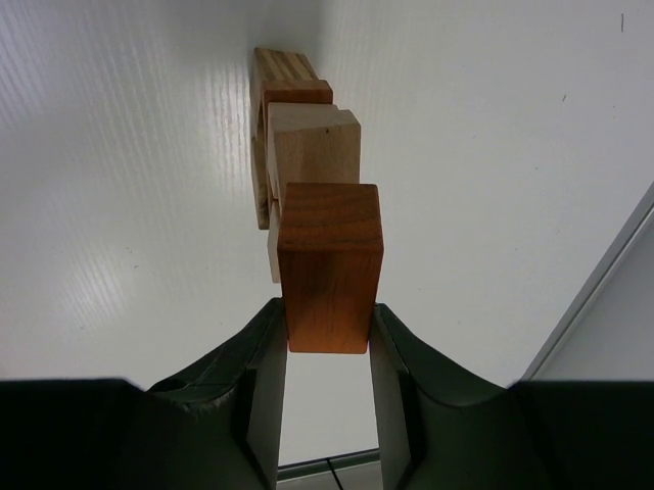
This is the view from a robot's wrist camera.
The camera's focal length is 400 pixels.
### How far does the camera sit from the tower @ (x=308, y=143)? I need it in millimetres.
135

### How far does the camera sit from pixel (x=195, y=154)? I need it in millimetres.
250

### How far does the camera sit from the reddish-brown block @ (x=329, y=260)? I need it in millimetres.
114

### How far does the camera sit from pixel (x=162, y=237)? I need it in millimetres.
285

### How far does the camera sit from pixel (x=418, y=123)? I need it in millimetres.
269

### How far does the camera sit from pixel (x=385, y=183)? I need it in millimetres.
295

